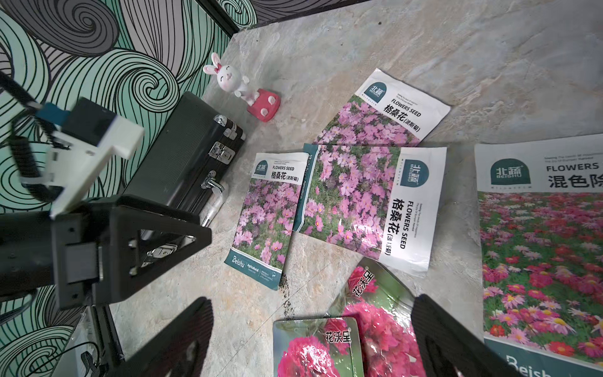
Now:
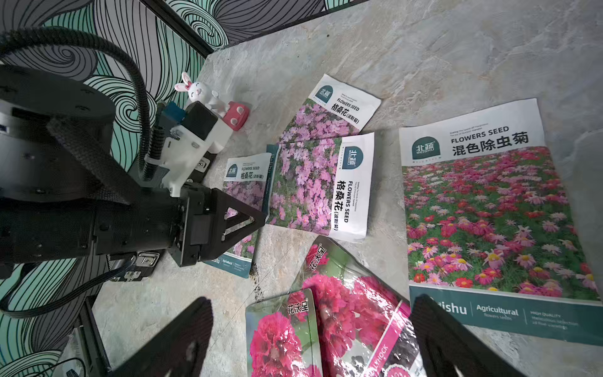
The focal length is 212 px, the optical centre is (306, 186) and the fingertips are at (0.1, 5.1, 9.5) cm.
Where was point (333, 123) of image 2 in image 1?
[387, 128]
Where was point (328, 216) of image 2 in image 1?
[378, 237]
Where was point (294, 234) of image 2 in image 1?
[333, 249]
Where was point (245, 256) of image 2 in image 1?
[275, 265]
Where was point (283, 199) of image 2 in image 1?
[322, 209]
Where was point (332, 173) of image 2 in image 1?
[387, 189]
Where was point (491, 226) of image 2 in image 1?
out of view
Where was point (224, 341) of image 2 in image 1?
[247, 354]
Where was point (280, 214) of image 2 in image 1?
[316, 225]
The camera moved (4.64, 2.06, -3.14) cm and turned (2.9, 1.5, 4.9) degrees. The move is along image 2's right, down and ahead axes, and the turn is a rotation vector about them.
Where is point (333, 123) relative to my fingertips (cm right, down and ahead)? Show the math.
Same point in image 1: (387, 128)
Lens distortion: small
Corrected for the turn = (387, 128) rotated by (-2.9, -1.5, -4.9) degrees = (375, 134)
Parallax in x = 375 - 333 = 42 px
Pixels from centre = 375 - 306 = 69 px
Depth = (focal length * move right - pixels from centre * move ahead) / parallax = (212 * 4.64 - 69 * (-3.14)) / 42 = (983.68 - (-216.66)) / 42 = 1200.34 / 42 = 28.6 cm
Right of the camera: about 3.6 cm
Down from the camera: about -7.9 cm
Offset = (right, down, depth) - fingertips = (3.6, -7.9, 28.6) - (0.1, 5.1, 9.5) = (3.5, -13.0, 19.1) cm
Would closing now pinch that exact spot? no
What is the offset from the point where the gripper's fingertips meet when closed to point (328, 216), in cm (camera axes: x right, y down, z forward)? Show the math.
Same point in image 1: (378, 237)
Lens distortion: small
Corrected for the turn = (378, 237) rotated by (-2.9, -1.5, -4.9) degrees = (377, 242)
Parallax in x = 377 - 328 = 49 px
Pixels from centre = 377 - 306 = 71 px
Depth = (focal length * move right - pixels from centre * move ahead) / parallax = (212 * 4.64 - 71 * (-3.14)) / 49 = (983.68 - (-222.94)) / 49 = 1206.62 / 49 = 24.6 cm
Right of the camera: about 2.5 cm
Down from the camera: about 3.2 cm
Offset = (right, down, depth) - fingertips = (2.5, 3.2, 24.6) - (0.1, 5.1, 9.5) = (2.4, -1.9, 15.1) cm
Would closing now pinch that exact spot? no
